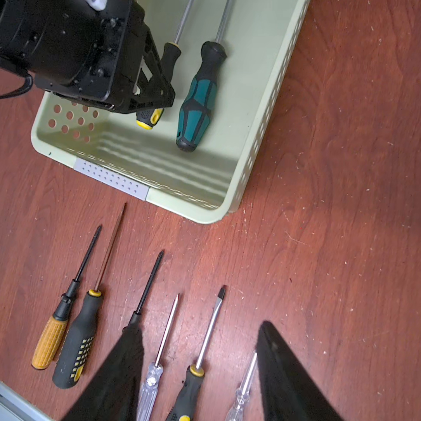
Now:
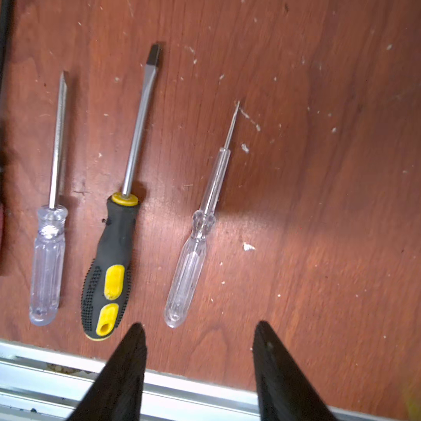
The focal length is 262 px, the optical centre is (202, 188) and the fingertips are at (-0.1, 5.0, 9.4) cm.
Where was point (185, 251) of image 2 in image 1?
[228, 416]
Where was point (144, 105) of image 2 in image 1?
[214, 315]
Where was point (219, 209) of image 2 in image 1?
[252, 386]
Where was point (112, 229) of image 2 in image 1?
[187, 389]
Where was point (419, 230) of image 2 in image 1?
out of view
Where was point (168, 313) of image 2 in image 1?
out of view
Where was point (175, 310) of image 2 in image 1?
out of view
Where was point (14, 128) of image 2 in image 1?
[147, 314]
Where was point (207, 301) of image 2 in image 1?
out of view
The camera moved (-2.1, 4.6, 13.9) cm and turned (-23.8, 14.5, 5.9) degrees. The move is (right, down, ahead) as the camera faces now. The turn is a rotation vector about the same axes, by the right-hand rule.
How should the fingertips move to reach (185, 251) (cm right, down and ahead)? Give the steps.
Same point in image 1: (228, 416)
Lens distortion: small, but non-square pixels can throw off triangulation
Depth ≈ 15.4 cm
Right of the camera ≈ -1.0 cm
Down from the camera ≈ 3.5 cm
Offset = (right, down, depth) - fingertips = (-1.0, 3.5, 15.4) - (-0.1, 5.0, 9.4) = (-0.9, -1.5, 6.0) cm
Would closing now pinch that exact spot? no
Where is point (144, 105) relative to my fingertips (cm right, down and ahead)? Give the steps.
Same point in image 1: (214, 315)
Lens distortion: small, but non-square pixels can throw off triangulation
Depth ≈ 13.0 cm
Right of the camera ≈ -2.9 cm
Down from the camera ≈ -3.8 cm
Offset = (right, down, depth) - fingertips = (-2.9, -3.8, 13.0) - (-0.1, 5.0, 9.4) = (-2.8, -8.8, 3.6) cm
Would closing now pinch that exact spot? no
